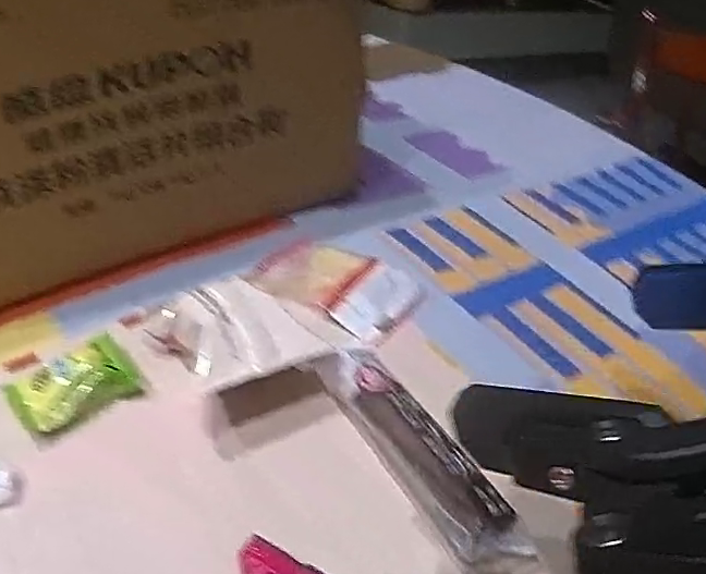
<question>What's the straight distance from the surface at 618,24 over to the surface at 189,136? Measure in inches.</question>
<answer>60.0</answer>
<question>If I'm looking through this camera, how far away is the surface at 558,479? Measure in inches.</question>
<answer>4.3</answer>
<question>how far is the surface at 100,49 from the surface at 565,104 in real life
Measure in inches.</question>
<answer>109.8</answer>
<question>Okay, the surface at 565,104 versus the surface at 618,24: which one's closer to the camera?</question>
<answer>surface at 618,24</answer>
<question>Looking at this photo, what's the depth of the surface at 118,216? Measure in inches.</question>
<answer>10.7</answer>
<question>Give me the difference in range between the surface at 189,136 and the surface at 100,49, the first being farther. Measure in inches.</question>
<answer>1.7</answer>
